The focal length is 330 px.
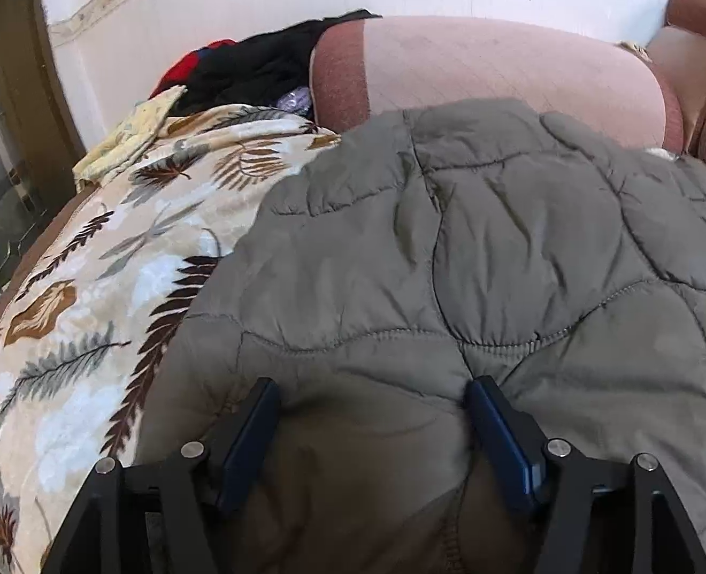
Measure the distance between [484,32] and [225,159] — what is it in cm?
50.6

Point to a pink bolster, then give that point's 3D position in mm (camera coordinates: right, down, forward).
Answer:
[484, 61], at (215, -389, 432)

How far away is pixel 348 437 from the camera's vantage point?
0.10 m

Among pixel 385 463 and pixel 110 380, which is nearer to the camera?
pixel 385 463

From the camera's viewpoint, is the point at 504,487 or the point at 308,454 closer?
the point at 504,487

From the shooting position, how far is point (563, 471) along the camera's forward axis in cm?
5.5

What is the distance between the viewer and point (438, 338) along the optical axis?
11.3 cm

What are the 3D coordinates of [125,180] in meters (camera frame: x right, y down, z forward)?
(-0.424, -0.198, 0.480)

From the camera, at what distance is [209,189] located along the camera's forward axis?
41.4 centimetres

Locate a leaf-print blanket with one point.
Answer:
(83, 312)

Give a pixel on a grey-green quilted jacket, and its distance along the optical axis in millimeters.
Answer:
[511,237], 121 millimeters

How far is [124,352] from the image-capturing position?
0.23m

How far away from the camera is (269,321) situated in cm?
13.9

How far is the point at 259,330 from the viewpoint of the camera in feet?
0.45

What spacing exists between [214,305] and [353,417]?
9.4 cm

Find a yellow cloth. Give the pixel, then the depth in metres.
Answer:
(125, 141), 0.557 metres

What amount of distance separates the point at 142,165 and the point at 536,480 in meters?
0.72

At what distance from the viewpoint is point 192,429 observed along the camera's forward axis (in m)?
0.11

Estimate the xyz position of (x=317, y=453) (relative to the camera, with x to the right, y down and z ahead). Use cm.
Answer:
(-1.3, 5.5, 10.0)
